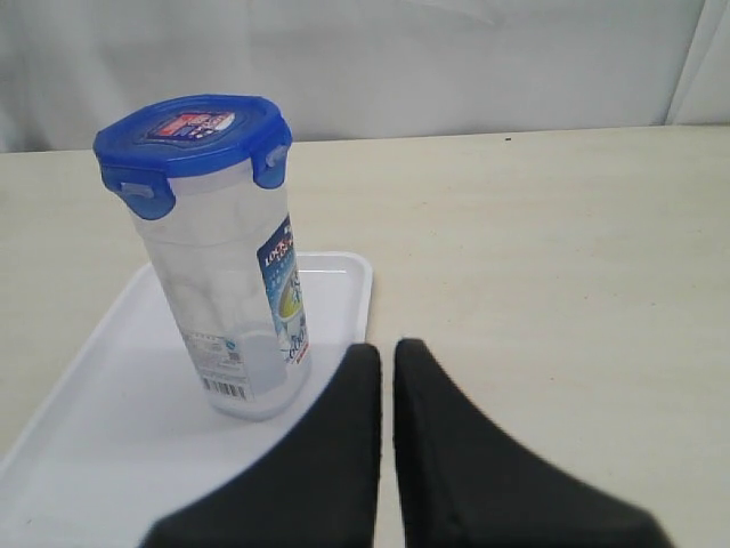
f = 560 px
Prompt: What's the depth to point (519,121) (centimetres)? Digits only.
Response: 65.5

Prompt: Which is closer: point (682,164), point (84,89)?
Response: point (682,164)

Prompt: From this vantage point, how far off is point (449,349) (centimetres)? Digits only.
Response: 38.0

